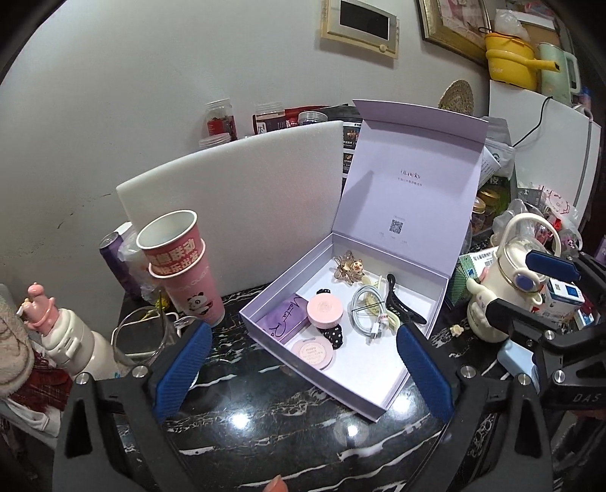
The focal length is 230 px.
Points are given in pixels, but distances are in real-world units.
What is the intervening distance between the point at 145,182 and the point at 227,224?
0.451 feet

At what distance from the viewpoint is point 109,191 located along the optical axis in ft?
1.33

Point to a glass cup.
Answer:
[140,341]

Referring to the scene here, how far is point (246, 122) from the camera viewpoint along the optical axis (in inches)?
17.69

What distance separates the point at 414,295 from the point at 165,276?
373 mm

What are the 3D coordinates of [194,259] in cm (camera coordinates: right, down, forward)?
(-13.3, 0.4, 26.7)

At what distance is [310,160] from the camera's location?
31.8 cm

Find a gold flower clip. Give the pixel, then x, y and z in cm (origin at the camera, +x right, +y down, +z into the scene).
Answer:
(349,267), at (8.1, 1.9, 39.4)

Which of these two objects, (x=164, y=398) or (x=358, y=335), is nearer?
(x=164, y=398)

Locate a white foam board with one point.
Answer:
(235, 197)

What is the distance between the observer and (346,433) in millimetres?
209

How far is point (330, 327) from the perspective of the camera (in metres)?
0.30

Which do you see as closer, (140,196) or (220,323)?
(140,196)

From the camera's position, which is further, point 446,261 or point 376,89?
point 376,89

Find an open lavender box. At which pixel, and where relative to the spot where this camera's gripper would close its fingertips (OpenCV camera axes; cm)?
(379, 371), offset (10.2, 11.7, 13.6)

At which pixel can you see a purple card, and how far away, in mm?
(284, 318), 328 mm

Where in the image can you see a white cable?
(369, 307)

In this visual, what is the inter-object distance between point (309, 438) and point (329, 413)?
0.04 metres

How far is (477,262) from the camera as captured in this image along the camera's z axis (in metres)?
0.28

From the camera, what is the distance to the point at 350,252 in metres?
0.41

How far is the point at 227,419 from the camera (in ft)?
0.75

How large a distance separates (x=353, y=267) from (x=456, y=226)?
182mm

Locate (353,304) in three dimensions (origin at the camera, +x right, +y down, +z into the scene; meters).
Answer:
(0.078, 0.073, 0.338)
